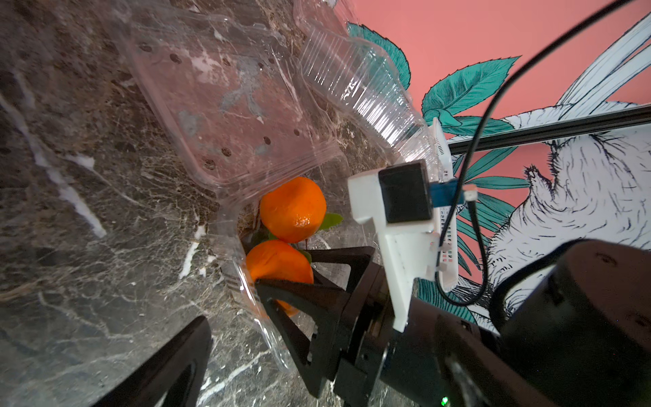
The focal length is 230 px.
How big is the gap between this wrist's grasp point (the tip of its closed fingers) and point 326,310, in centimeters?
3.6

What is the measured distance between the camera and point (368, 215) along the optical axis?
127 millimetres

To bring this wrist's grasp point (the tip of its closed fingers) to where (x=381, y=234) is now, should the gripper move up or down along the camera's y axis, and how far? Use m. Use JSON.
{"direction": "up", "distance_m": 0.032}

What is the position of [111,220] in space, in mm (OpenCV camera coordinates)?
(-126, 13, 138)

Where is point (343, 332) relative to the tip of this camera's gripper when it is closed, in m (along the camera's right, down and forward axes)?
(0.013, 0.018, 0.029)

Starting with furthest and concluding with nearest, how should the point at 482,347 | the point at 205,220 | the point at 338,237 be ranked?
the point at 338,237
the point at 205,220
the point at 482,347

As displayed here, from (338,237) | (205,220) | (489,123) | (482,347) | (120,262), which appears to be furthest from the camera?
(489,123)

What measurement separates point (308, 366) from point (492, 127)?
0.81m

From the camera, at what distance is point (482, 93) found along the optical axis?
573 millimetres

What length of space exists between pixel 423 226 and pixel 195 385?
11.6 centimetres

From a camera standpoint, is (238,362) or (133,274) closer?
(133,274)

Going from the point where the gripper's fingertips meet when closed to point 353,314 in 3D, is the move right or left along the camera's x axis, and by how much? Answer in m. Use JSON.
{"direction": "right", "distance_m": 0.019}

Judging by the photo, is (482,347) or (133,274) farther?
(133,274)

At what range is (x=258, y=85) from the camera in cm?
23.9

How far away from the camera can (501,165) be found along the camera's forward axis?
2.319ft

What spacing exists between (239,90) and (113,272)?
0.552 ft

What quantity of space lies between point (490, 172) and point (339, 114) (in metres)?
0.61

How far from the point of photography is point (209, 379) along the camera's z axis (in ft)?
0.58

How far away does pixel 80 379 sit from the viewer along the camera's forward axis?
0.12 meters

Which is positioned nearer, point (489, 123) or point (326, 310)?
point (326, 310)

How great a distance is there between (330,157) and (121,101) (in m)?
0.24

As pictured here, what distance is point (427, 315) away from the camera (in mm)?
135

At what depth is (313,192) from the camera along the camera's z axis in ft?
0.64

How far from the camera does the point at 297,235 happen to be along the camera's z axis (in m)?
0.19

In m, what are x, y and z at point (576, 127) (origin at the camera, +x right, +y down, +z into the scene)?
(0.693, -0.176, 0.614)

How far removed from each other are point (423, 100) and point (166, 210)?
0.65 metres

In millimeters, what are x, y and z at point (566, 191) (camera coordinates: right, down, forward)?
(658, -14, 607)
